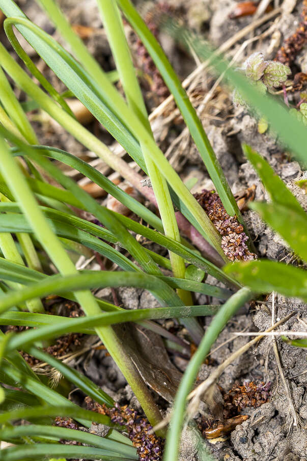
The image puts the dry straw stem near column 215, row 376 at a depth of 22 cm.
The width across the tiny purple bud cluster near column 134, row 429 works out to 1 cm.
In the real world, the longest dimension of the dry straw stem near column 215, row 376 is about 7 cm.
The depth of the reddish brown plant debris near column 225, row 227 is 28 cm.
